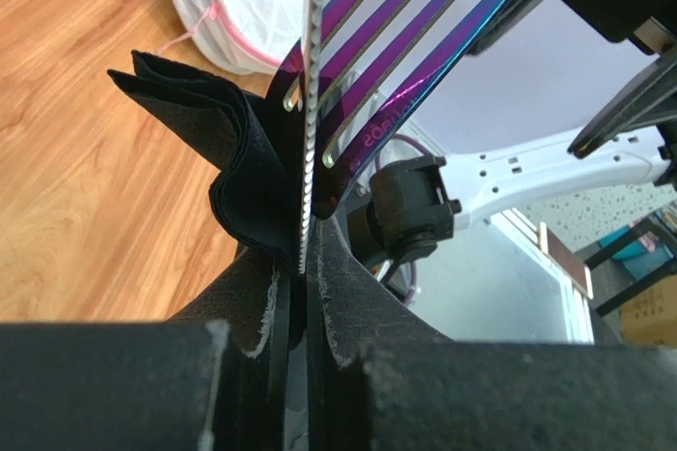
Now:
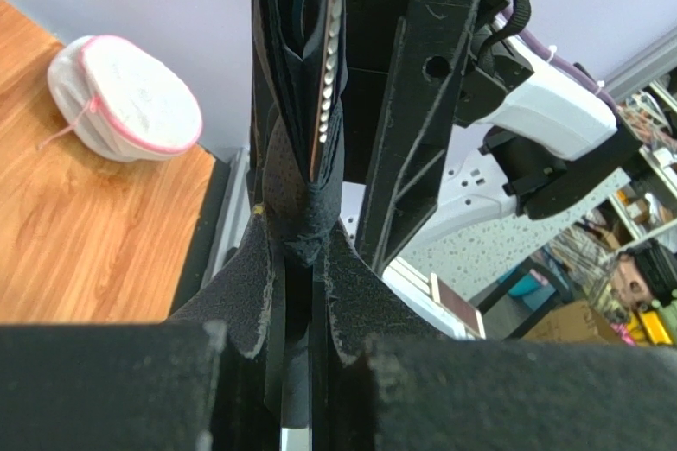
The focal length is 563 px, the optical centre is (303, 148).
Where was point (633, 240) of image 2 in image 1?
out of view
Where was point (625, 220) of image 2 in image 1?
out of view
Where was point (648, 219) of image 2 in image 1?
out of view
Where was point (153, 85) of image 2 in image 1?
out of view
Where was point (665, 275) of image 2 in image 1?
out of view
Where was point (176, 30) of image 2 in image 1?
out of view
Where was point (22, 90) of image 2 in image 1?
out of view
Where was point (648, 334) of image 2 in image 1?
out of view
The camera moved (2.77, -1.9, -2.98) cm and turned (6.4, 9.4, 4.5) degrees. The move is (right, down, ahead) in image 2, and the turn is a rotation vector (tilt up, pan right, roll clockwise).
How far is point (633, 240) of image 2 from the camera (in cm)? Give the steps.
Match in image 1: out of view, so can't triangulate
Estimated depth ≈ 413.1 cm
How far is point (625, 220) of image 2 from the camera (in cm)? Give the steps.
Match in image 1: out of view, so can't triangulate
Estimated depth ≈ 422.7 cm
